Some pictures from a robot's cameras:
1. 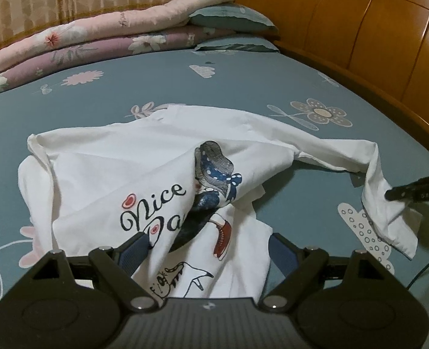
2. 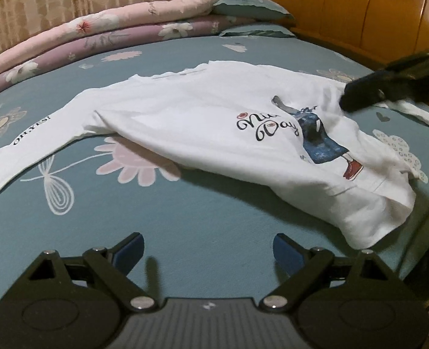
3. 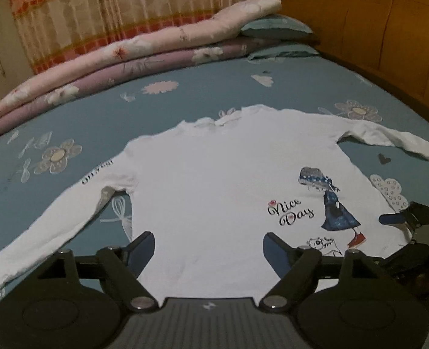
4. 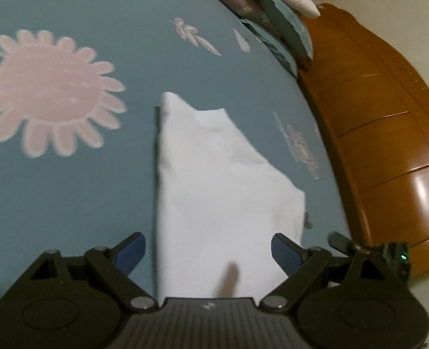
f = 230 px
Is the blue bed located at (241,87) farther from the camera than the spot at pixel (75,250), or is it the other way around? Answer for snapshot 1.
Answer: blue bed located at (241,87)
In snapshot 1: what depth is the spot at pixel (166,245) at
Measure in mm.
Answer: 155
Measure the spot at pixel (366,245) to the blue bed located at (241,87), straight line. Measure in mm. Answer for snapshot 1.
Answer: 477
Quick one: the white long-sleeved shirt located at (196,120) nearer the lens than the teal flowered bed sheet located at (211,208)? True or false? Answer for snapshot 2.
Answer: false
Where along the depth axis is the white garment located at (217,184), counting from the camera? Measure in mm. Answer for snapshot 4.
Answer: 216
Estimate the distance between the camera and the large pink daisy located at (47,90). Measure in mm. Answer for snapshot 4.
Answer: 116
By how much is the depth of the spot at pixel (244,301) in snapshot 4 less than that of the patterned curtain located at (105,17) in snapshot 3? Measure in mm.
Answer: 1689
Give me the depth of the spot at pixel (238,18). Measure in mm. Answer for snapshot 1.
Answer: 861
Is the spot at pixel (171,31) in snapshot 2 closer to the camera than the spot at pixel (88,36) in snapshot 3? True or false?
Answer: true
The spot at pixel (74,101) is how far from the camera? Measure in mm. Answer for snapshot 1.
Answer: 476
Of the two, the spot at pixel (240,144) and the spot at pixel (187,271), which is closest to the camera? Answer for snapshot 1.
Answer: spot at pixel (187,271)
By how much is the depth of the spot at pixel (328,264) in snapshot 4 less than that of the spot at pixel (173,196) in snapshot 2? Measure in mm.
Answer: 130
